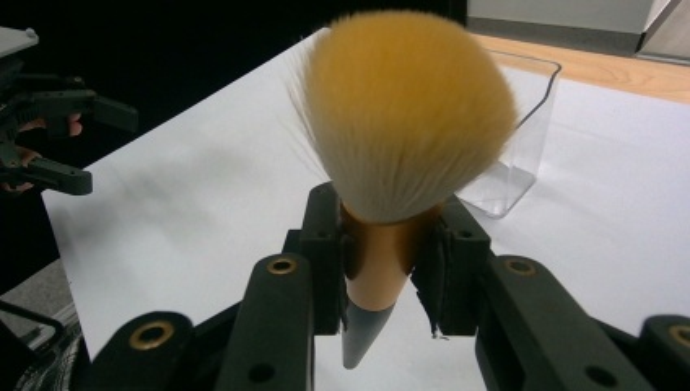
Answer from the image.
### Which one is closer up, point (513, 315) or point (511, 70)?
point (513, 315)

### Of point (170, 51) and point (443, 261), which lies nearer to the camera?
point (443, 261)

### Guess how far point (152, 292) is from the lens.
~31.1 centimetres

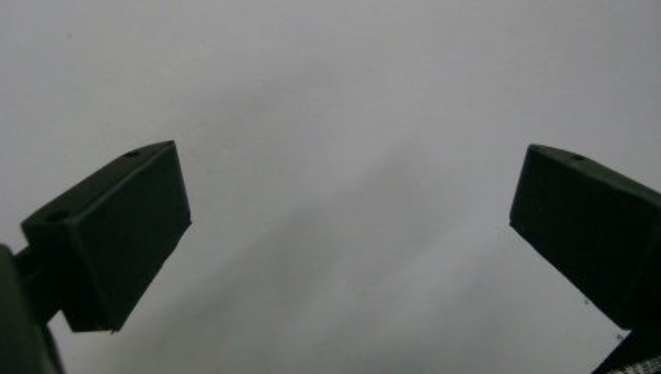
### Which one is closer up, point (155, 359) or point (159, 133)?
point (155, 359)

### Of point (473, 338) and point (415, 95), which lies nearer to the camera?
point (473, 338)

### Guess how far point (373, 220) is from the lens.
~15.3 centimetres

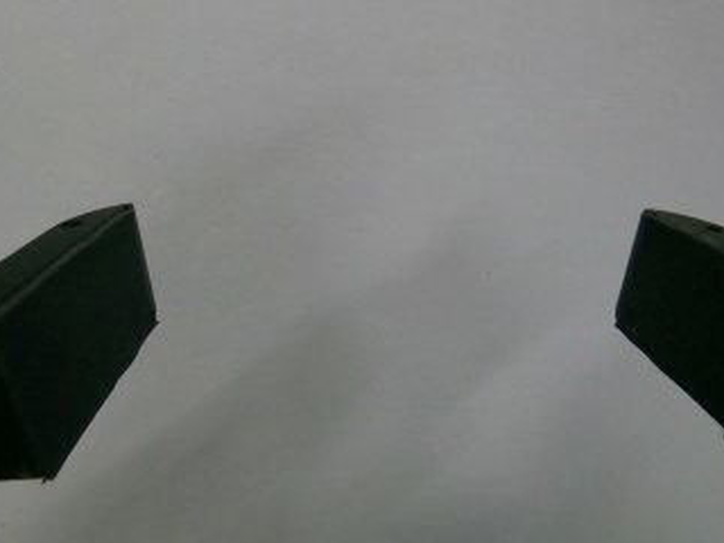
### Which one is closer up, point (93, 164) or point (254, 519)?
point (254, 519)

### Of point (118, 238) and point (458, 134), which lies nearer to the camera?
point (118, 238)

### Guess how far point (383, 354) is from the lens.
~15.1 centimetres

